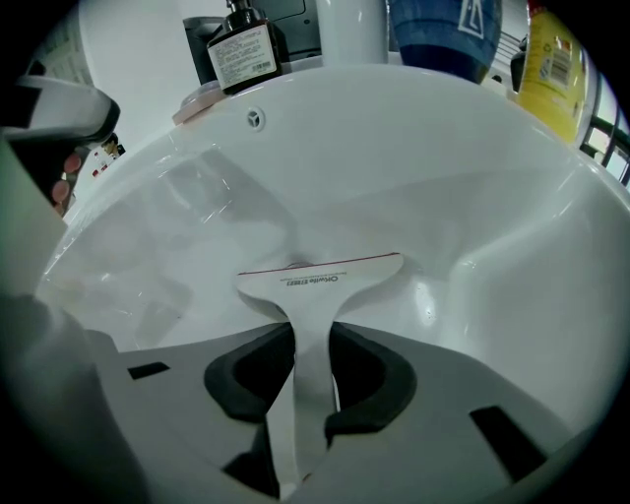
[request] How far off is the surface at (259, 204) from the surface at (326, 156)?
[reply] 4.2 inches
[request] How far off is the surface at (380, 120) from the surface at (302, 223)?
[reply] 4.8 inches
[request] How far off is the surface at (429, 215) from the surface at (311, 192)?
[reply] 4.3 inches
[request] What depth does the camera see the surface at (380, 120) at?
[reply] 3.0 inches
